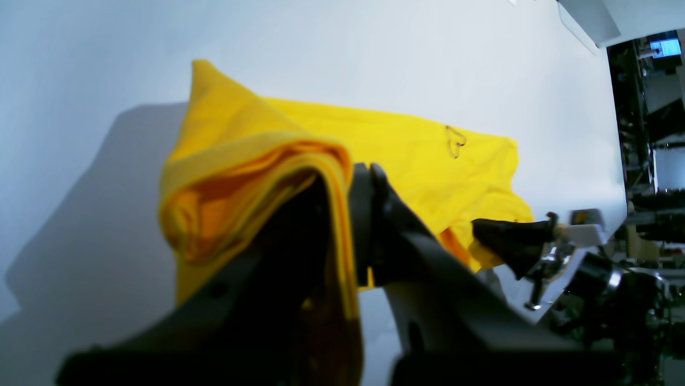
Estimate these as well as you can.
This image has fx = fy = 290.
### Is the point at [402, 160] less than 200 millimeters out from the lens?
no

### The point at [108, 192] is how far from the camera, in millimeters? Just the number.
167

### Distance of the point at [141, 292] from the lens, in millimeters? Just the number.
174

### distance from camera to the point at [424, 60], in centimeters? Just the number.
37.8

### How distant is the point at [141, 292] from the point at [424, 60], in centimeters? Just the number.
38.4

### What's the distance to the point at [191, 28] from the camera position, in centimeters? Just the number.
20.1

